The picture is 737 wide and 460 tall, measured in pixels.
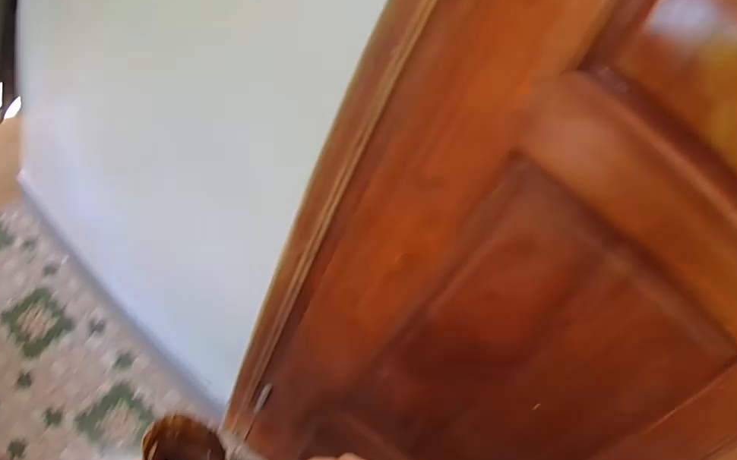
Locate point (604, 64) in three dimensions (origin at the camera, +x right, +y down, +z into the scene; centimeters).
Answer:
(21.9, -16.0, 37.8)

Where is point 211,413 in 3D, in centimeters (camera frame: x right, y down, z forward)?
(-41.0, 47.2, 109.5)

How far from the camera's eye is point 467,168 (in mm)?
489

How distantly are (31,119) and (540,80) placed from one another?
1.268 metres

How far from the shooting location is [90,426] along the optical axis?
0.939m

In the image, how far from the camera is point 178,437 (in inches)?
22.23

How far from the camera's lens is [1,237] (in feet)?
3.949

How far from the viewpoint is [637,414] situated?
0.508m

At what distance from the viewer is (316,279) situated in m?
0.680

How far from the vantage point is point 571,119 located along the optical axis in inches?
16.34

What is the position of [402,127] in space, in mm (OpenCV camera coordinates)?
(37, -114, 507)

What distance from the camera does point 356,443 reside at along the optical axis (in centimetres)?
84.8

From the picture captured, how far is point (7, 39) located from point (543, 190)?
1.390 m

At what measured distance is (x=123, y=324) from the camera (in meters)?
1.157
